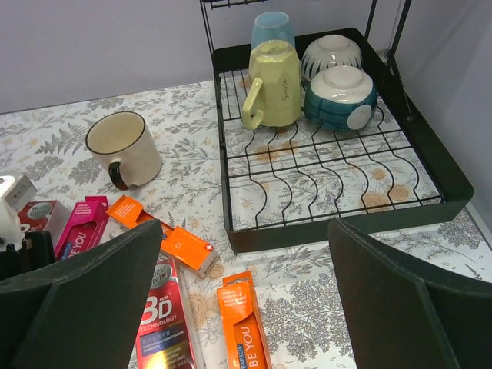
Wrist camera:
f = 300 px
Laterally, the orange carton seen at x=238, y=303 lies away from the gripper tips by 0.007 metres to the left.
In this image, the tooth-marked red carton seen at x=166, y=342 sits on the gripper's left.
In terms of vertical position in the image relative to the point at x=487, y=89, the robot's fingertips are further down.
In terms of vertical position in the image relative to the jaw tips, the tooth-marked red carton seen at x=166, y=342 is further down.
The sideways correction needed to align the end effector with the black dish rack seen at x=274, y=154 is 0.044 metres to the right.
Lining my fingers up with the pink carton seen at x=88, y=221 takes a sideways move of 0.217 metres to the left.
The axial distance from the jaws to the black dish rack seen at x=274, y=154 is 0.269 metres.
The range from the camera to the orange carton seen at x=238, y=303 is 0.330 metres.
